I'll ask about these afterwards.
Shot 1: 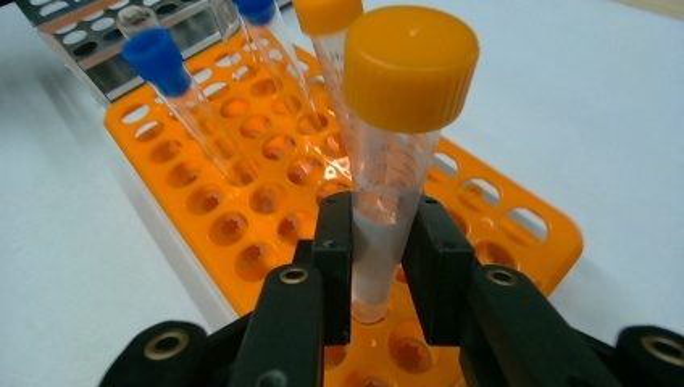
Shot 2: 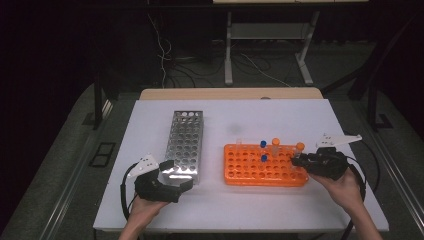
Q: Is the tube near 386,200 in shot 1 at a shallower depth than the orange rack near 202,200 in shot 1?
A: yes
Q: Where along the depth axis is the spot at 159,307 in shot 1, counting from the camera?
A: 0.191 metres
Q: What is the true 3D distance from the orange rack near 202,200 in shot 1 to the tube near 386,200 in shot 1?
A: 0.126 metres
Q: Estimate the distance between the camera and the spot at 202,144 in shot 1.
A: 0.150 metres
